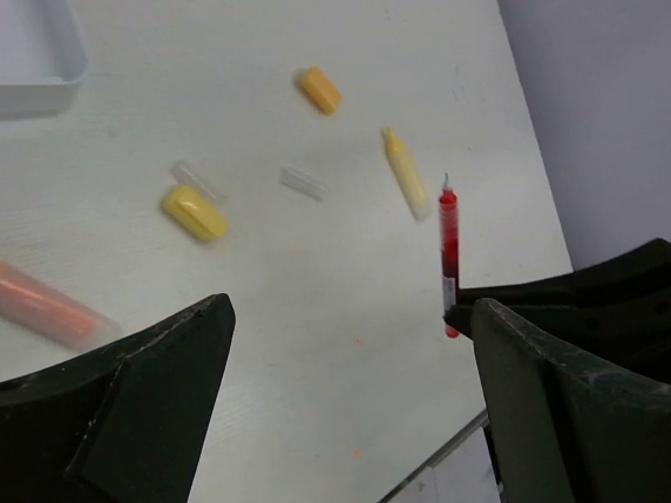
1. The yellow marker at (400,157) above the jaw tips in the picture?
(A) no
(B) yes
B
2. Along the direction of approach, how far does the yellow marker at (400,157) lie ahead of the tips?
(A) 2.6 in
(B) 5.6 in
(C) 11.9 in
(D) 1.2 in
C
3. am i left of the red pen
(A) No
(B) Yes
B
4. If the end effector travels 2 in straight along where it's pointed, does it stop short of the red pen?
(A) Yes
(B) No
A
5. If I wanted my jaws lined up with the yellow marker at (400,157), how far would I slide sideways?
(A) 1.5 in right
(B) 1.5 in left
A
